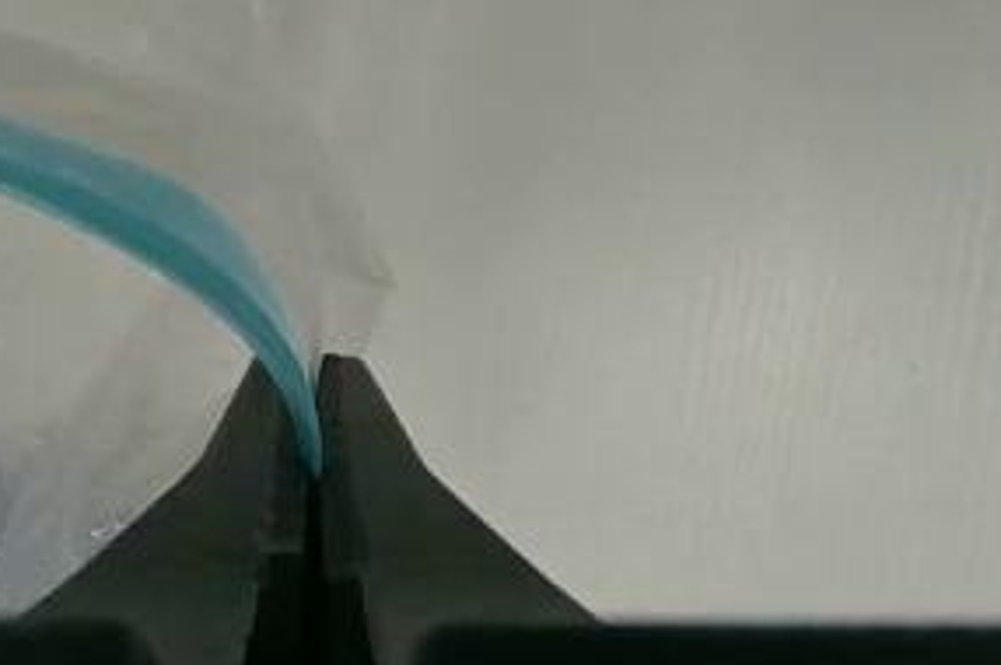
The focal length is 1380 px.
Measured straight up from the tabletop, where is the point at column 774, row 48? Approx. 0 mm.
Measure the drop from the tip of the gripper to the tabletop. Approx. 182 mm.
